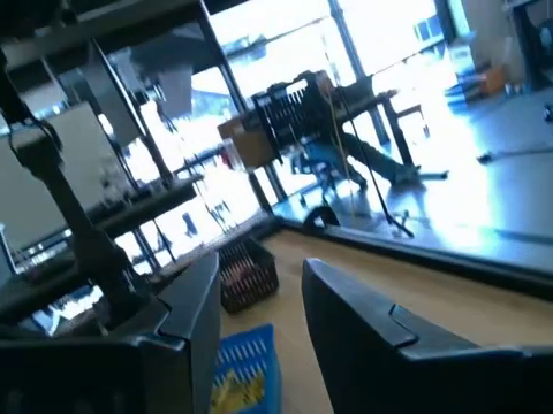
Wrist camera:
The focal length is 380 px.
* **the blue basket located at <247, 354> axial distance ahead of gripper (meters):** 0.216
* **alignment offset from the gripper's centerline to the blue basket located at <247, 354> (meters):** right by 0.003 and down by 0.225
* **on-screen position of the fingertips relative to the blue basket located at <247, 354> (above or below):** above
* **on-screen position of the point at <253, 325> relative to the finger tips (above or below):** below
